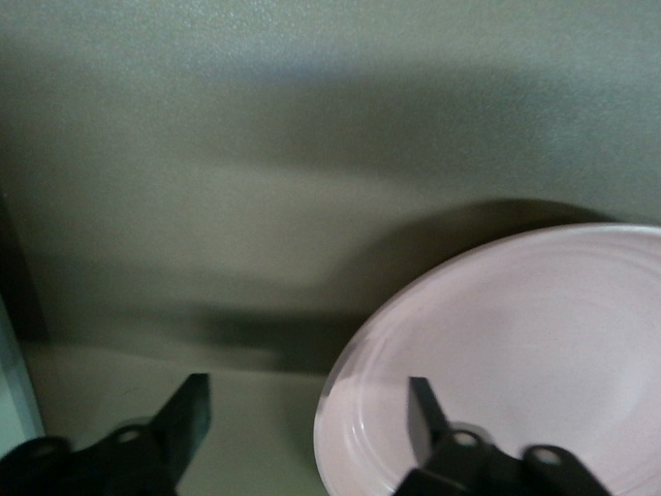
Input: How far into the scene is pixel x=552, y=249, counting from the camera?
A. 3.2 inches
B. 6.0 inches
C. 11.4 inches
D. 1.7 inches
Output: B.
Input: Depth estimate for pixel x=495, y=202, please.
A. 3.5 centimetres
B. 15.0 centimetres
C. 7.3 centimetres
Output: B.
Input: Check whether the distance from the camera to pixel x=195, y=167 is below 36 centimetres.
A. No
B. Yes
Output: B.
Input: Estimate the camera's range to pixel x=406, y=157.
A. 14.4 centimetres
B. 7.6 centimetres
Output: A.
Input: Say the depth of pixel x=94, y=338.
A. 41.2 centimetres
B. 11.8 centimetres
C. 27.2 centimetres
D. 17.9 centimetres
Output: D.
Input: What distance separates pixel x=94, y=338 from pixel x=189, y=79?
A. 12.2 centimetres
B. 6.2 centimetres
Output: A.
